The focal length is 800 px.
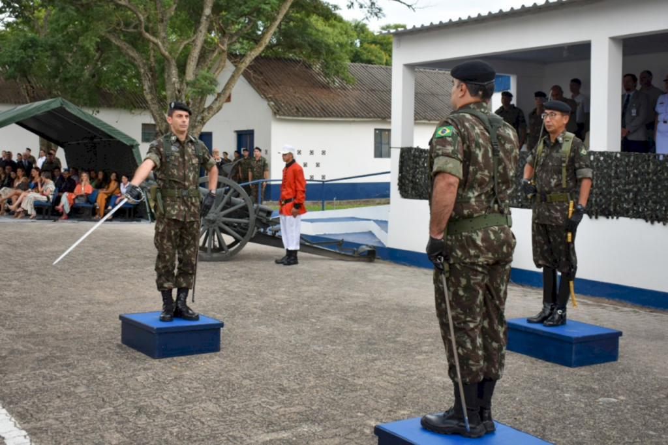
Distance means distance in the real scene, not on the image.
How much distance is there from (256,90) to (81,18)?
6497 mm

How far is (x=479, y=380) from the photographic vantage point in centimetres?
387

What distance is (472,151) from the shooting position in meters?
3.89

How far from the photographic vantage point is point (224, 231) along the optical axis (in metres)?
12.0

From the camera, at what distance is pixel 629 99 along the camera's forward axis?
11.4m

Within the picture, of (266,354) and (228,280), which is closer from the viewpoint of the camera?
(266,354)

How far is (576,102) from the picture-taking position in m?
12.1

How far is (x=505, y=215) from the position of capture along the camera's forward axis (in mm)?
4051

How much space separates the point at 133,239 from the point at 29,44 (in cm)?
1284

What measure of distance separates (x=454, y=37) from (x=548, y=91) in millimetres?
3489

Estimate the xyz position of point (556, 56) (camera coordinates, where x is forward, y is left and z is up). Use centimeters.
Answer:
(1355, -377, 281)

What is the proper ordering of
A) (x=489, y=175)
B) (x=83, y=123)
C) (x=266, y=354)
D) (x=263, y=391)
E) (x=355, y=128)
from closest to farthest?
(x=489, y=175) < (x=263, y=391) < (x=266, y=354) < (x=83, y=123) < (x=355, y=128)

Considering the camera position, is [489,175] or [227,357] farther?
[227,357]

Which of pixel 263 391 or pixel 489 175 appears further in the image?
pixel 263 391

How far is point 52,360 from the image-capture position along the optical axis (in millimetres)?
6105

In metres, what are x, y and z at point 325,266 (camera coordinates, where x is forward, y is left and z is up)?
(11.96, 0.13, -0.66)

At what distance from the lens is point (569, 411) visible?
16.7 feet

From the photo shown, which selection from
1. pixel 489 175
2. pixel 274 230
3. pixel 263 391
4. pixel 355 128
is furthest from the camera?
pixel 355 128

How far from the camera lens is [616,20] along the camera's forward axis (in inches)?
386

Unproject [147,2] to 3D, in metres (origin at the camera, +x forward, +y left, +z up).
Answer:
(22.42, 5.23, 6.16)

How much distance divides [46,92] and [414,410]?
30376mm

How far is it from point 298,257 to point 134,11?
12.0m

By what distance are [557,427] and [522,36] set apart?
7.44 m
